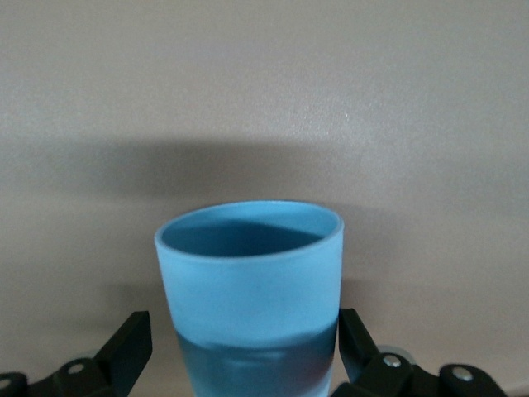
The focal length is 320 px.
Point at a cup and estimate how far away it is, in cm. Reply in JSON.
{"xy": [250, 268], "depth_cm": 10.8}
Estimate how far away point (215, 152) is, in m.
0.162
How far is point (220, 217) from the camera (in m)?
0.165
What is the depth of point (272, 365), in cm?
11.9
